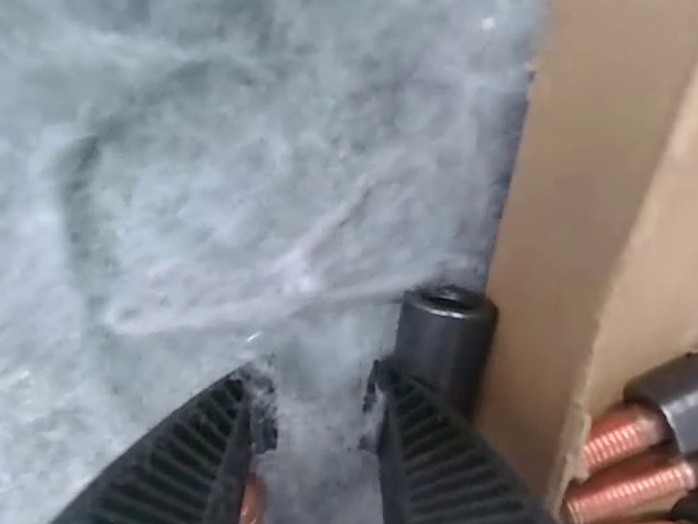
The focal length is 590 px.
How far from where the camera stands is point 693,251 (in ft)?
0.445

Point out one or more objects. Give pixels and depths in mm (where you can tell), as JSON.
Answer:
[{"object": "copper bolt", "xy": [250, 512]}, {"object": "loose sleeve", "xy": [445, 337], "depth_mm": 122}]

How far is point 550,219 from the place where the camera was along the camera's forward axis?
112 mm

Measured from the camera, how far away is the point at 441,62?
0.394 feet

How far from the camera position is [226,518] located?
0.095m

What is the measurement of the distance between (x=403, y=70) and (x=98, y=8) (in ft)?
0.186

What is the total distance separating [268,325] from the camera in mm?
124

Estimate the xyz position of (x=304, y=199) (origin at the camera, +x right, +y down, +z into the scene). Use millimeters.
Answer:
(-9, -13, 120)

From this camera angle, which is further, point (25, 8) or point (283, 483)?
point (283, 483)

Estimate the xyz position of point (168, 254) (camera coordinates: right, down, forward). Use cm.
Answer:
(-3.6, -0.2, 11.6)

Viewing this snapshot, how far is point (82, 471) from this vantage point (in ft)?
0.399

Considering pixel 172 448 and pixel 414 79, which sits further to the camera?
pixel 414 79

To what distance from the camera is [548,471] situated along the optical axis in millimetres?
113

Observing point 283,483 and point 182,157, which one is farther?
point 283,483

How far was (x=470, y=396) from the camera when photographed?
12.8 centimetres

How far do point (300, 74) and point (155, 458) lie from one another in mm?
74

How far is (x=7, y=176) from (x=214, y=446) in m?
0.061

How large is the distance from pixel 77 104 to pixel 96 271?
1.21 inches
